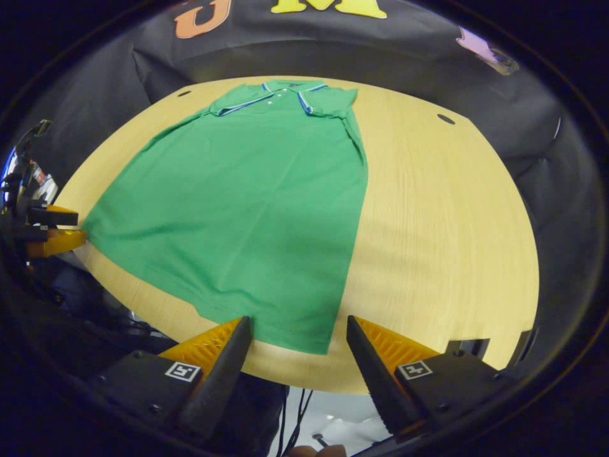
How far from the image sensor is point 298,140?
0.269 metres

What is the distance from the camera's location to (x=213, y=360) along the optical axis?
0.076 m

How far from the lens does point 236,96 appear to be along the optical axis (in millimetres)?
374

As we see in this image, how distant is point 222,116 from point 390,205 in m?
0.354

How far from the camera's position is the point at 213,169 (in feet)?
0.774

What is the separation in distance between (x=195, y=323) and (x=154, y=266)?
0.267 feet

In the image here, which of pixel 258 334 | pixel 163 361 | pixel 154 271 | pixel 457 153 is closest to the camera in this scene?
pixel 163 361

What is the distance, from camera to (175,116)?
347 mm

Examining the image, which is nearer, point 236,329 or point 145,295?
point 236,329

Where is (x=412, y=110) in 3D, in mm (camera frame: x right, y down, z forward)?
(273, -334, 371)

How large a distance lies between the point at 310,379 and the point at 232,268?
12.9cm

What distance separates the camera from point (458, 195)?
225 mm

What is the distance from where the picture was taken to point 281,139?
27.0cm

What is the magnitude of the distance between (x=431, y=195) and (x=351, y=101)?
0.302 meters

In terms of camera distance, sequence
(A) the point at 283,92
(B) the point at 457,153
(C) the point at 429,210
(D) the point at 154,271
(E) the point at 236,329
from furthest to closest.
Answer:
(A) the point at 283,92 > (B) the point at 457,153 > (C) the point at 429,210 > (D) the point at 154,271 > (E) the point at 236,329

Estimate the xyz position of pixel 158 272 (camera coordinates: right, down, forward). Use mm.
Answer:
(-147, 50, 162)

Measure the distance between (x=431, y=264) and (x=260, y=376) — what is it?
197 mm

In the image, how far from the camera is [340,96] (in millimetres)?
371

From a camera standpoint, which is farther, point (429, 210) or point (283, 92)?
point (283, 92)

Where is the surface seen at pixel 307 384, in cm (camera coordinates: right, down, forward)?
(0.4, 14.2, 11.8)

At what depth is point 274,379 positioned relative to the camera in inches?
4.72

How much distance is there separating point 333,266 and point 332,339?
2.81 inches

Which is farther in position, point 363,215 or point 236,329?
point 363,215
